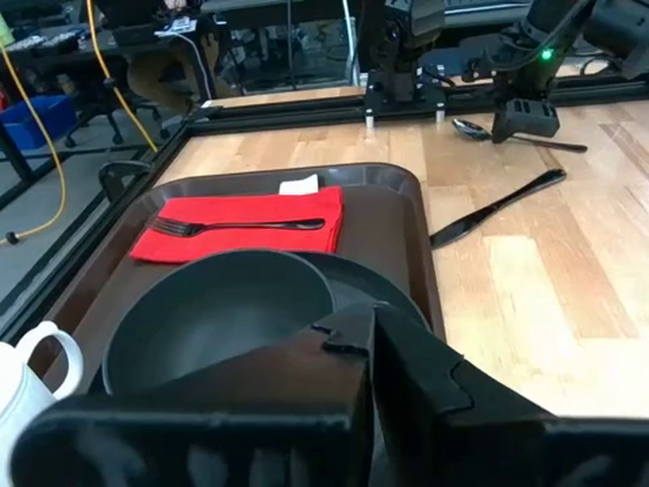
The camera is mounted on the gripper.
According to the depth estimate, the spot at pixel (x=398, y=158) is 584 mm from the camera.
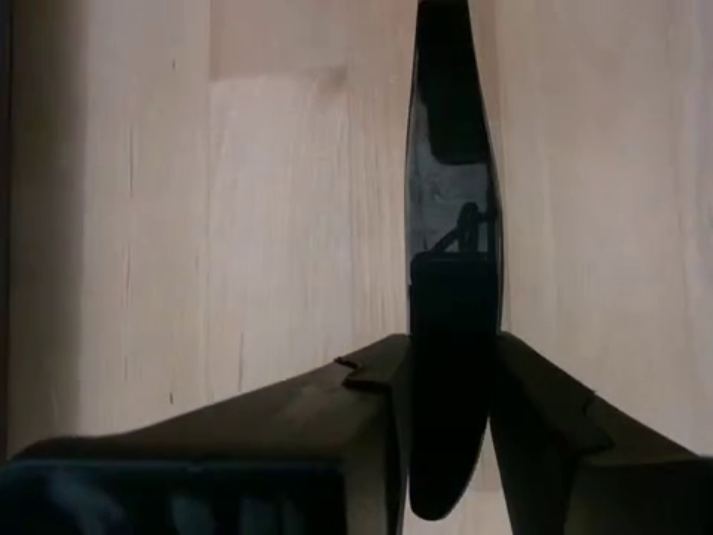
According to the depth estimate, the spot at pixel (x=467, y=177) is 96 mm from the camera.
